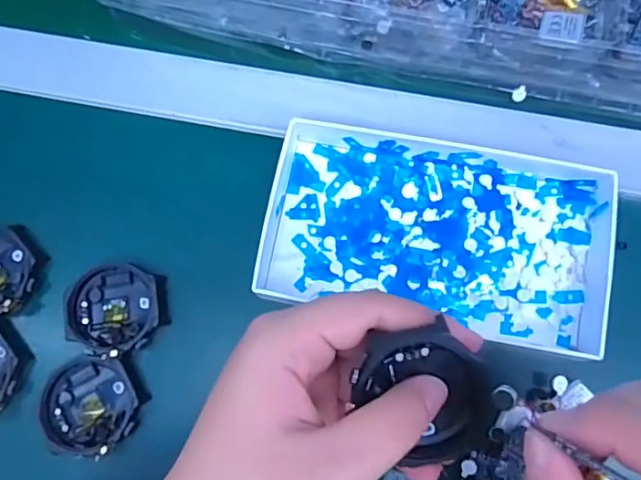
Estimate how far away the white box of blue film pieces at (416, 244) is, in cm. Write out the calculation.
Endpoints: (267, 203), (612, 266)
Real size: about 18.8 cm
Size in the image = sqrt((612 - 267)^2 + (266 - 203)^2) = 351 px
Focal length: about 550 px
Distance from the camera = focal length * real size / size in the image = 550 * 18.8 / 351 = 29.5 cm
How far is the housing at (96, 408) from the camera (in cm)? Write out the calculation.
Endpoints: (95, 356), (95, 460)
Real size: about 5.4 cm
Size in the image = 460 - 356 = 104 px
Distance from the camera = focal length * real size / size in the image = 550 * 5.4 / 104 = 28.6 cm
